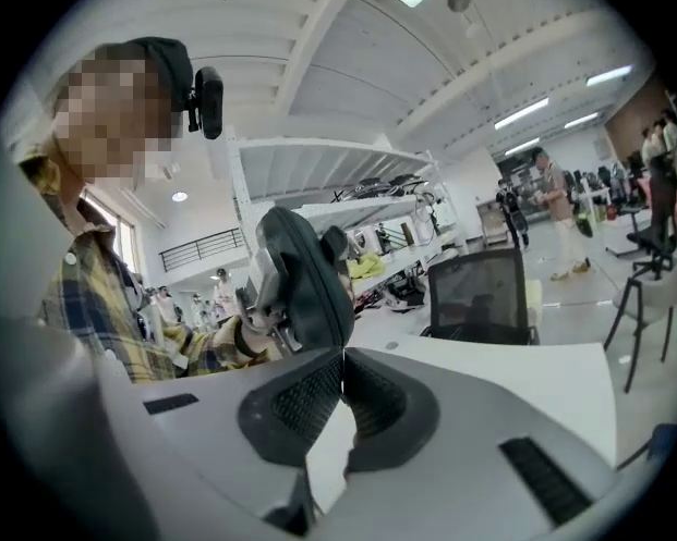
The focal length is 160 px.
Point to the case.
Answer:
(311, 279)

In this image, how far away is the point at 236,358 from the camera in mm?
234

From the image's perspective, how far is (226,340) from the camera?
23.1cm

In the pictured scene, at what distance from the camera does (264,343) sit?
23.2 cm

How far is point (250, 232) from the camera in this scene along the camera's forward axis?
0.584 metres
